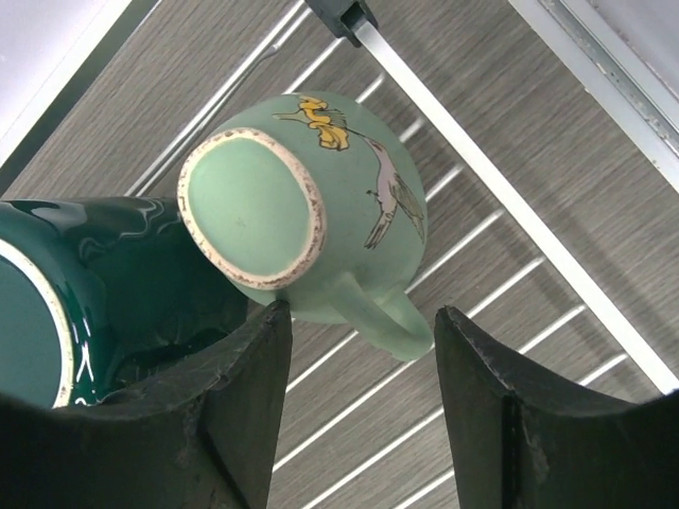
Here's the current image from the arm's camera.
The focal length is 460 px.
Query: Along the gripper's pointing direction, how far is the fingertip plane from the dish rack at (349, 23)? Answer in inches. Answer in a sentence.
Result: Along the gripper's pointing direction, the dish rack at (349, 23) lies ahead of the fingertips by 3.0in.
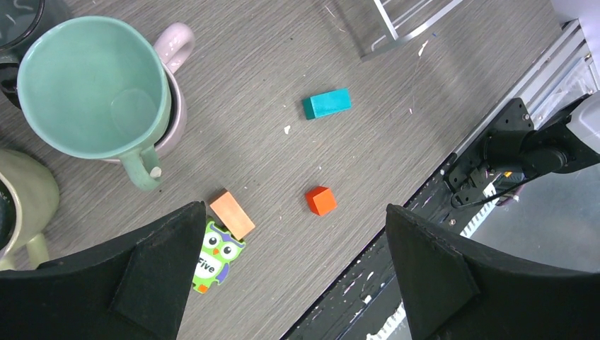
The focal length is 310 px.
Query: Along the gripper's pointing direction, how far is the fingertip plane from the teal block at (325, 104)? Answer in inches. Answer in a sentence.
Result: Along the gripper's pointing direction, the teal block at (325, 104) lies ahead of the fingertips by 7.9in.
